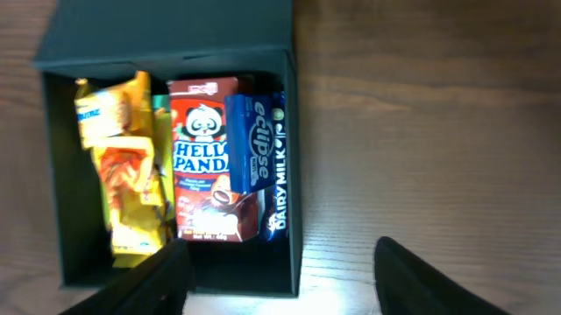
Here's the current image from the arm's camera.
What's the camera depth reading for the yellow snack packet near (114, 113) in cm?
About 23.0cm.
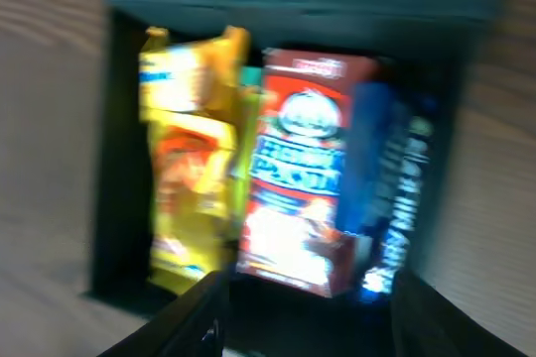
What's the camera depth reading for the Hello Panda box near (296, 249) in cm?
About 19.1cm.
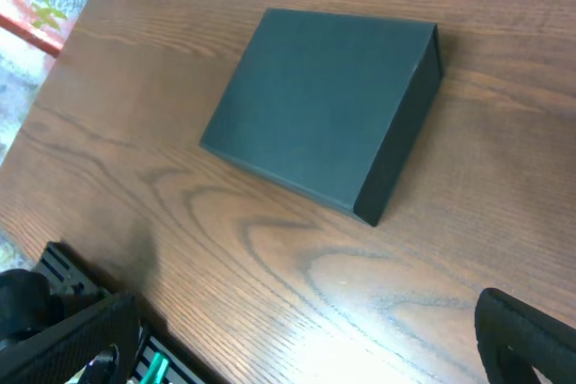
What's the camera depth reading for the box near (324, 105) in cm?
About 32.9cm.
